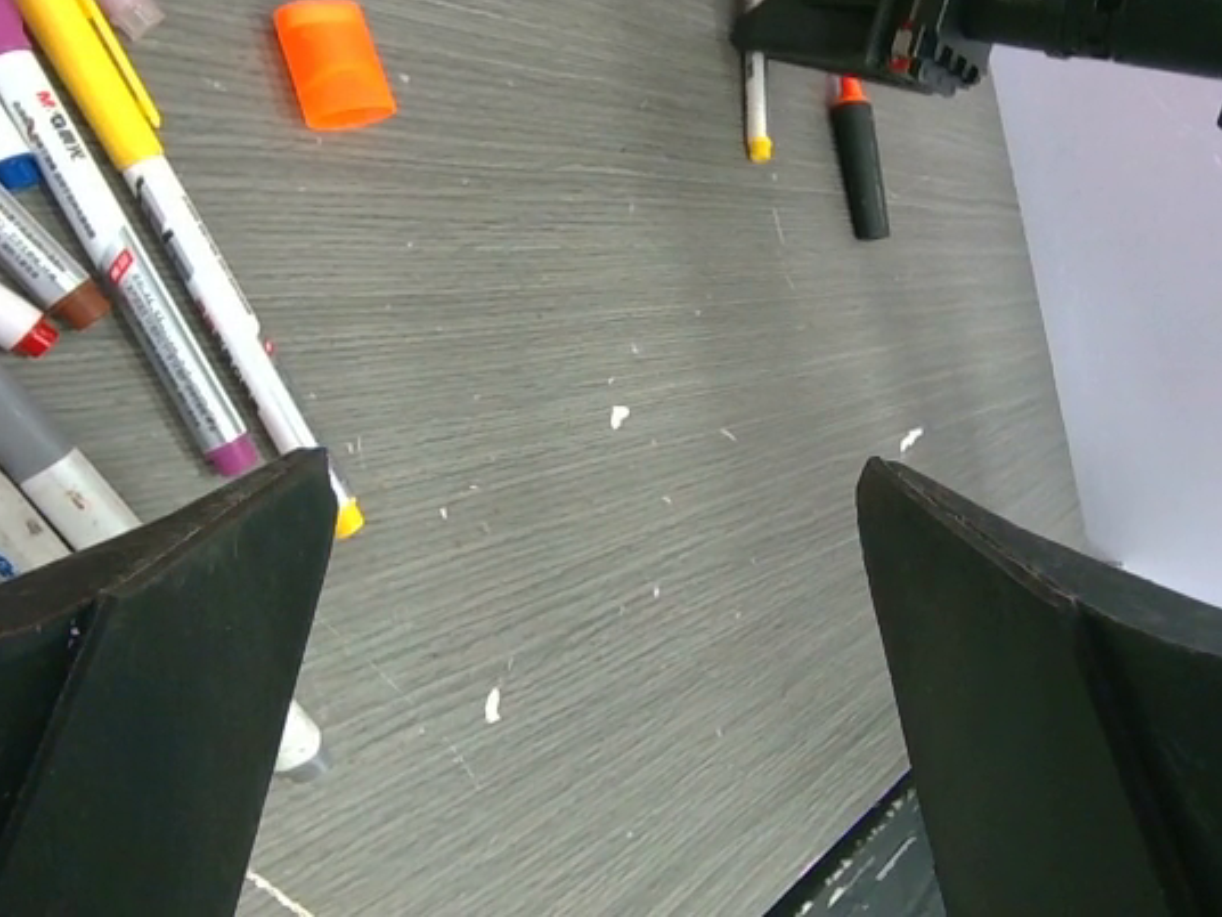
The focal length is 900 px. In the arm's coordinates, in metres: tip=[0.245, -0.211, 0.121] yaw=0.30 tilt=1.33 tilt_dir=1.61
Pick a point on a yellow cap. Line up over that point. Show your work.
Yellow cap: pixel (62, 14)
Going straight down, the gripper lands at: (281, 533)
Gap right in the picture ≈ -0.073 m
Gap up in the picture ≈ 0.101 m
Picture right, in the arm's axes = (cos(yaw), sin(yaw)) = (cos(0.30), sin(0.30)) = (0.955, 0.296)
Picture up, in the arm's axes = (-sin(yaw), cos(yaw)) = (-0.296, 0.955)
Move = gap right × picture right + gap up × picture up = -0.073 × (0.955, 0.296) + 0.101 × (-0.296, 0.955) = (-0.100, 0.075) m
New position = tip + move = (0.245, -0.211) + (-0.100, 0.075) = (0.145, -0.136) m
Distance to move = √((-0.100)² + 0.075²) = 0.125 m
Lined up before moving (within 0.02 m)? 0.125 ≥ 0.02, so no
